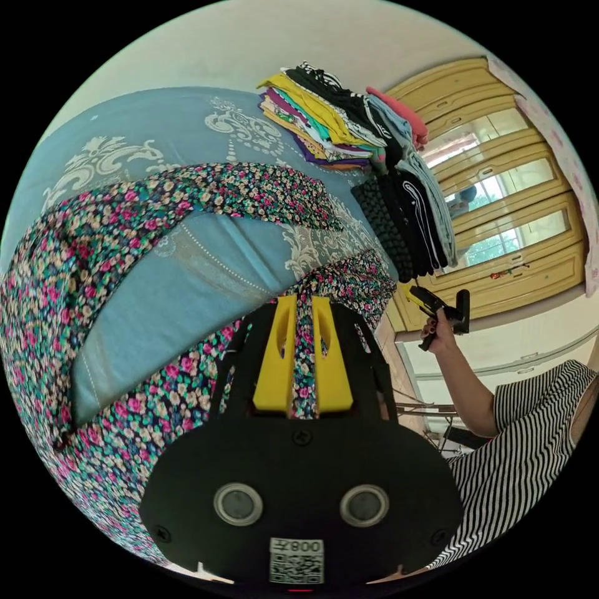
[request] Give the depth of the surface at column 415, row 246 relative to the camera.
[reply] The surface at column 415, row 246 sits about 80.5 cm away.
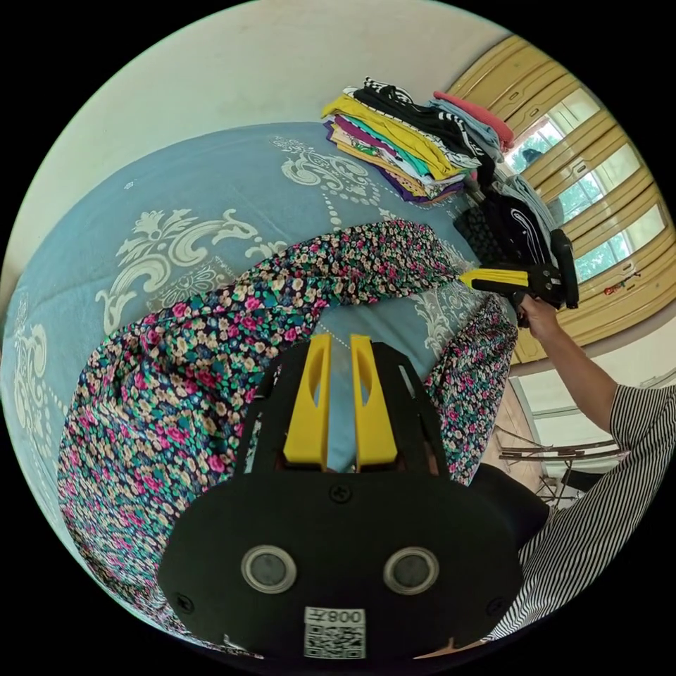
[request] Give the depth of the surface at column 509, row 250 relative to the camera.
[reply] The surface at column 509, row 250 sits about 66.0 cm away.
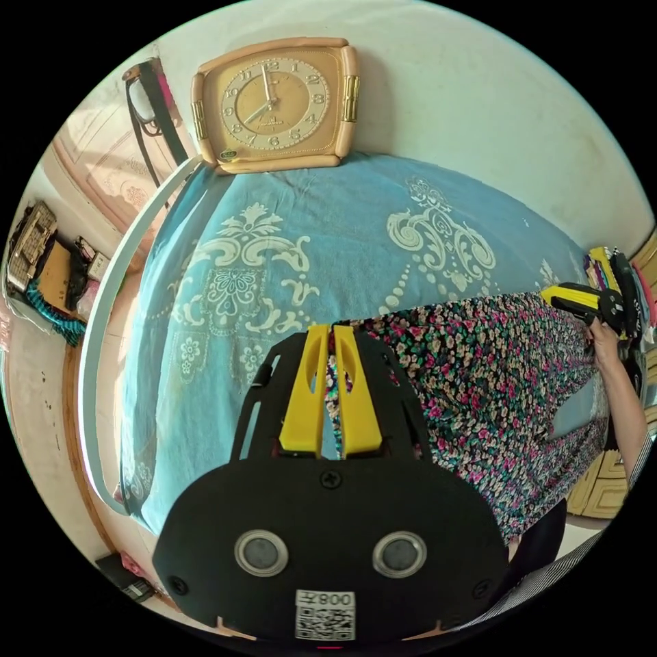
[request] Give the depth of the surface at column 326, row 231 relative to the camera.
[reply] The surface at column 326, row 231 sits about 49.3 cm away.
